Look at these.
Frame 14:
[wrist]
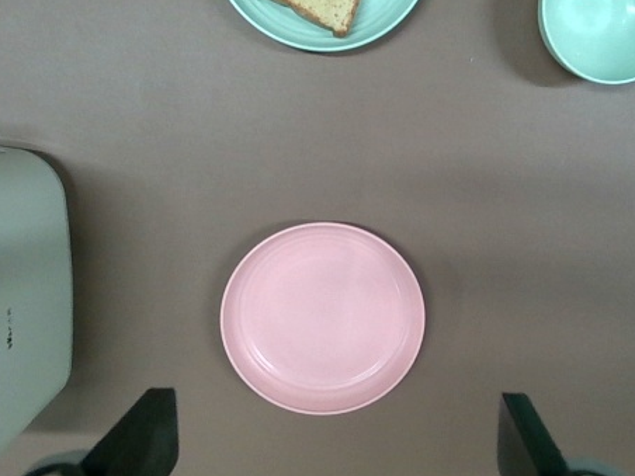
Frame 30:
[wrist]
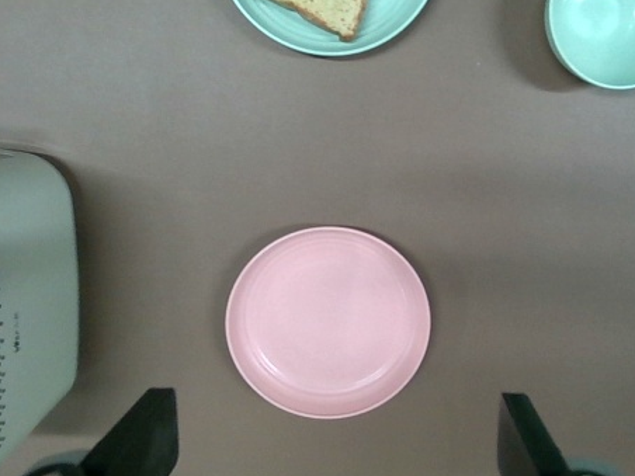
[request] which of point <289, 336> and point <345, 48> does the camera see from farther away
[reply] point <289, 336>
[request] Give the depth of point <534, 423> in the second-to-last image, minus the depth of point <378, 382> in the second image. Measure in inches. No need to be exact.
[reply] -17 in
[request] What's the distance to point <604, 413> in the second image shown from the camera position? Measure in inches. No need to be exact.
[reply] 23 in
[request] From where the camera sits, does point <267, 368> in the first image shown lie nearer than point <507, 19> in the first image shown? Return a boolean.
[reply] false
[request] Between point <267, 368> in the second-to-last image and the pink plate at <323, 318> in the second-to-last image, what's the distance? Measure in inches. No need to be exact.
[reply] 3 in
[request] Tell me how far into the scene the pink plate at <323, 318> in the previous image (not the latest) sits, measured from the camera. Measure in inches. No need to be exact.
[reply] 22 in
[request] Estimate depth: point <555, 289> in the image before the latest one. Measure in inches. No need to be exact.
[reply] 22 in
